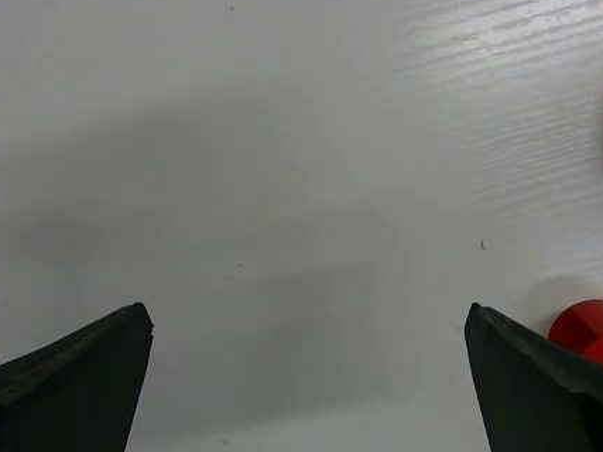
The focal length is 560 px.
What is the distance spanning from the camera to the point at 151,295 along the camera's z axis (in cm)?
24.0

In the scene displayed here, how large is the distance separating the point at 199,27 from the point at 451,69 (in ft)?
0.314

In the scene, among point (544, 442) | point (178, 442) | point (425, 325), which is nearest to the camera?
point (544, 442)

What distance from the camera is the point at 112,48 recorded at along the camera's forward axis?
217 mm

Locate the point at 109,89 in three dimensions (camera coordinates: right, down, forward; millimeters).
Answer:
(-75, -53, 221)

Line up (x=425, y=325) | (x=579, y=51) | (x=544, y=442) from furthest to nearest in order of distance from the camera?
(x=425, y=325) → (x=579, y=51) → (x=544, y=442)

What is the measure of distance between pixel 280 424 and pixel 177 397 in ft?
0.159

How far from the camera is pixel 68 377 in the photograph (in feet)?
0.350

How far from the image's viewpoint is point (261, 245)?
0.755ft

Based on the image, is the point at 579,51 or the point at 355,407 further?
the point at 355,407

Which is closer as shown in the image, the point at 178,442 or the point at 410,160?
the point at 410,160

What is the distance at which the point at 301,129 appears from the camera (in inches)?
8.57

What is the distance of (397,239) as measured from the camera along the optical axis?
0.224 m

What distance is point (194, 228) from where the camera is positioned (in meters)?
0.231

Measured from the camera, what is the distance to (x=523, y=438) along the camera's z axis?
0.104m

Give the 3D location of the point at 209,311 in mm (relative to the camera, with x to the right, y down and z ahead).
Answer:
(-39, 37, 239)

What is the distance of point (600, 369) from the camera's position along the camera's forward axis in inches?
3.69

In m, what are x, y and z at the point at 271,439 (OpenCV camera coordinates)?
(-0.014, 0.099, 0.252)

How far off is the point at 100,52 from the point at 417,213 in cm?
13.8

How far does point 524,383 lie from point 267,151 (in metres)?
0.144

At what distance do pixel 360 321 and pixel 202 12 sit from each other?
137 millimetres

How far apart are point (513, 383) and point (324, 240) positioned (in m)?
0.125
